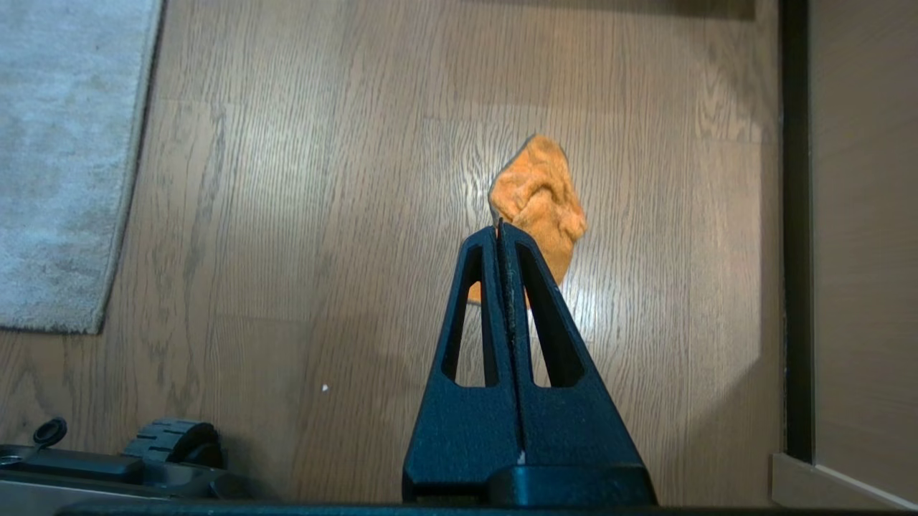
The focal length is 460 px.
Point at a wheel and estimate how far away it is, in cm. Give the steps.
Position in the image: (173, 439)
Edge pixels: (135, 438), (220, 445)
Apparent size = √((220 - 135)² + (445 - 438)²) = 85 px
Actual size ≈ 9.7 cm
Distance = focal length · actual size / apparent size = 460 · 9.7 / 85 = 52.5 cm
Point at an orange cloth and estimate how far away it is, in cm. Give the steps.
Position in the image: (533, 198)
Edge pixels: (510, 161), (579, 237)
Apparent size = √((579 - 510)² + (237 - 161)²) = 103 px
Actual size ≈ 14.0 cm
Distance = focal length · actual size / apparent size = 460 · 14.0 / 103 = 62.5 cm
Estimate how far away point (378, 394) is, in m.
0.60
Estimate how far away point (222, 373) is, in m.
0.60
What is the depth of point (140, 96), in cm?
64.5
